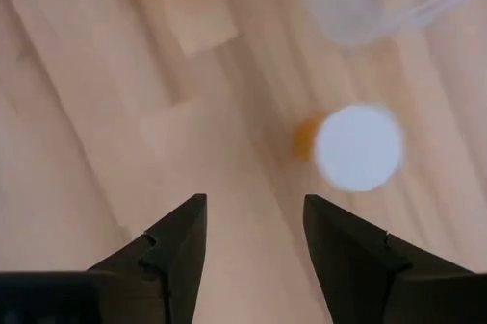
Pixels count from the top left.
(1) Distance from the end of the fingers to the white-capped vial at 359,146, please. Write numbers in words.
Solution: eight centimetres
